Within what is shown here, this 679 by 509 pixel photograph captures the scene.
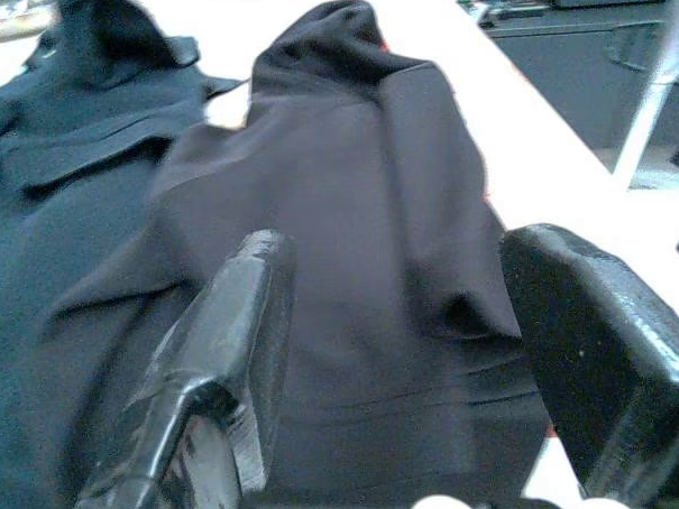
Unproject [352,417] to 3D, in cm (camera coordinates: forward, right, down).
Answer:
(12.3, 0.4, 4.4)

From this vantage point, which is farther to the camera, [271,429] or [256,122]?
[256,122]

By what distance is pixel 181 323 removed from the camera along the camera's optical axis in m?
0.063

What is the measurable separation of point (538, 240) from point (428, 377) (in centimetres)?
6.3

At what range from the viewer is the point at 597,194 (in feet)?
0.738

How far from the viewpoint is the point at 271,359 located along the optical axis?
6.9 centimetres

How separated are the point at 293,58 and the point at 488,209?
0.585ft

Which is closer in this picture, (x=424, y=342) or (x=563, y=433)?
(x=563, y=433)

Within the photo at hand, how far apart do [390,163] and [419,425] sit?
0.417 ft

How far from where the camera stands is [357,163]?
0.715 ft

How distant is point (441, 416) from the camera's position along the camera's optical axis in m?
0.127

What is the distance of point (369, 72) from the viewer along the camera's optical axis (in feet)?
0.904

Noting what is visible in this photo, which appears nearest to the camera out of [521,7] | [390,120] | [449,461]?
[449,461]

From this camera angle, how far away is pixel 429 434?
4.78 inches

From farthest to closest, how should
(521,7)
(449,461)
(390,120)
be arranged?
(521,7) > (390,120) > (449,461)

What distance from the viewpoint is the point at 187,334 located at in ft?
0.197

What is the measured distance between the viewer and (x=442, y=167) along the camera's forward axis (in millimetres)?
199

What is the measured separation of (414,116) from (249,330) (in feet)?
0.617

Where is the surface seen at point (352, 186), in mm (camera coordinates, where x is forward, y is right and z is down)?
(211, 6, -32)

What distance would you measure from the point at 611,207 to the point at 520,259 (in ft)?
0.523

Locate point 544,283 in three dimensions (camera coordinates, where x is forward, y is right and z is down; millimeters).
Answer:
(80, 36, 5)

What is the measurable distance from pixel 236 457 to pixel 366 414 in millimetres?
64
